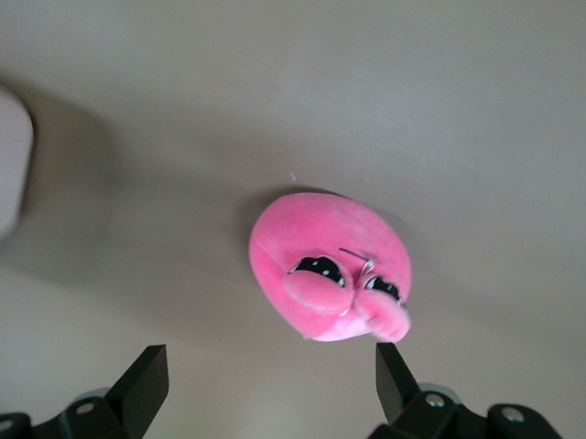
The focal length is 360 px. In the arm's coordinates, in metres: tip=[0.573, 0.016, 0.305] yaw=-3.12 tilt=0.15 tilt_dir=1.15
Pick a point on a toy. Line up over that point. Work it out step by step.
Toy: at (325, 265)
Spot straight below the gripper: (294, 233)
Offset right in the picture ~ 0.029 m
Offset up in the picture ~ -0.016 m
Picture right, in the arm's axes = (cos(yaw), sin(yaw)) = (cos(-3.12), sin(-3.12)) = (-1.000, -0.022)
Picture up, in the arm's axes = (-sin(yaw), cos(yaw)) = (0.022, -1.000)
Move = offset right * picture right + offset up * picture up = 0.029 * (-1.000, -0.022) + (-0.016) * (0.022, -1.000) = (-0.029, 0.015) m
New position = tip + move = (0.573, 0.016) + (-0.029, 0.015) = (0.544, 0.031) m
Length of the move = sqrt((-0.029)**2 + 0.015**2) = 0.033 m
Lined up before moving (within 0.02 m)? 0.033 >= 0.02, so no
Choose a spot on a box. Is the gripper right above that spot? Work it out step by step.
Box: at (11, 160)
Spot straight below the gripper: (294, 233)
Offset right in the picture ~ -0.334 m
Offset up in the picture ~ 0.070 m
Picture right, in the arm's axes = (cos(yaw), sin(yaw)) = (cos(-3.12), sin(-3.12)) = (-1.000, -0.022)
Picture up, in the arm's axes = (-sin(yaw), cos(yaw)) = (0.022, -1.000)
Move = offset right * picture right + offset up * picture up = -0.334 * (-1.000, -0.022) + 0.070 * (0.022, -1.000) = (0.336, -0.063) m
New position = tip + move = (0.573, 0.016) + (0.336, -0.063) = (0.909, -0.047) m
Length of the move = sqrt(0.336**2 + (-0.063)**2) = 0.342 m
Lined up (within 0.02 m)? 0.342 >= 0.02, so no
